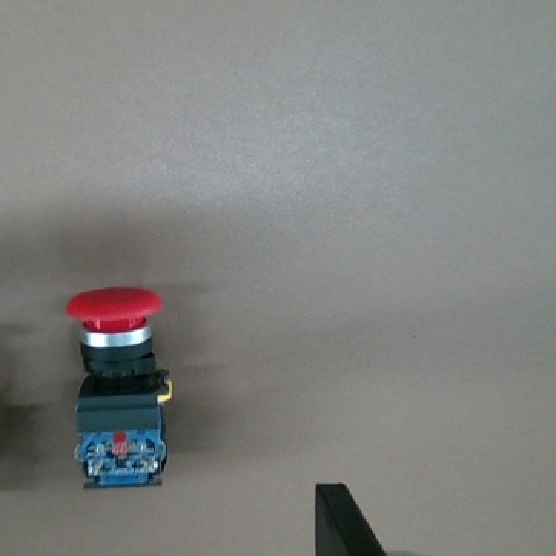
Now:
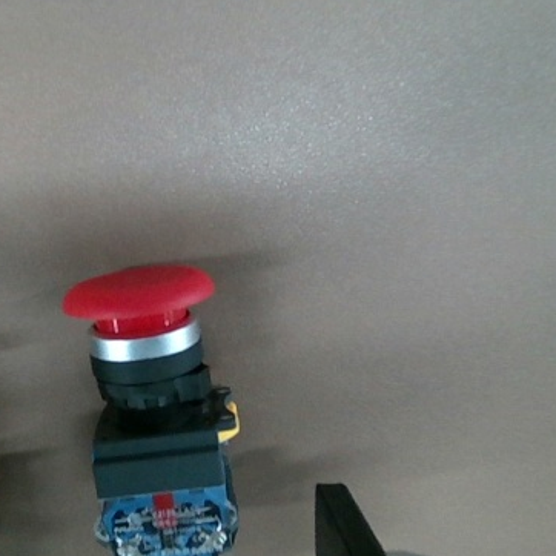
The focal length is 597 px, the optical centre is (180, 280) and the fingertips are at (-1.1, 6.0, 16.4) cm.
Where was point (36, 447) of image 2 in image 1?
[36, 402]
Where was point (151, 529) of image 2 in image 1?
[110, 455]
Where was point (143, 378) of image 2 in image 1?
[112, 358]
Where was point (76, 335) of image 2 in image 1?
[71, 328]
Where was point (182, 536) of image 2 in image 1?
[129, 461]
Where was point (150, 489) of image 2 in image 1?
[112, 428]
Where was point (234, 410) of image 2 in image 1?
[169, 383]
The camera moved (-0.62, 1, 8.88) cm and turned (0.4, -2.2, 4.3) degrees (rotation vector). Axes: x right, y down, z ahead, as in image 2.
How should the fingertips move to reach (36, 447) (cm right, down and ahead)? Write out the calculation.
Same point in image 1: (36, 402)
Lens distortion: small
With the camera's turn undone = (36, 402) rotated by (-0.4, 2.2, -4.3) degrees = (69, 415)
Parallax in x = 69 - 36 = 33 px
Pixels from centre = 69 - 180 = -111 px
Depth = (focal length * move right - pixels from centre * move ahead) / parallax = (597 * (-0.62) - (-111) * 8.88) / 33 = (-370.14 - (-985.68)) / 33 = 615.54 / 33 = 18.7 cm
Right of the camera = (x - centre x) * depth / focal length = (36 - 180) * 18.7 / 597 = -4.5 cm
Down from the camera = (y - centre y) * depth / focal length = (447 - 280) * 18.7 / 597 = 5.2 cm
Offset = (right, down, depth) - fingertips = (-4.5, 5.2, 18.7) - (-1.1, 6.0, 16.4) = (-3.4, -0.8, 2.3) cm
Between the fingers? no
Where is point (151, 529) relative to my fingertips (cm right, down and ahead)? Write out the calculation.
Same point in image 1: (110, 455)
Lens distortion: small
With the camera's turn undone = (110, 455) rotated by (-0.4, 2.2, -4.3) degrees = (146, 463)
Parallax in y = 463 - 529 = -66 px
Pixels from centre = 463 - 280 = 183 px
Depth = (focal length * move down - pixels from centre * move ahead) / parallax = (597 * 1 - 183 * 8.88) / (-66) = (597 - 1625.04) / (-66) = -1028.04 / (-66) = 15.6 cm
Right of the camera = (x - centre x) * depth / focal length = (151 - 180) * 15.6 / 597 = -0.8 cm
Down from the camera = (y - centre y) * depth / focal length = (529 - 280) * 15.6 / 597 = 6.5 cm
Offset = (right, down, depth) - fingertips = (-0.8, 6.5, 15.6) - (-1.1, 6.0, 16.4) = (0.3, 0.5, -0.8) cm
Between the fingers? yes
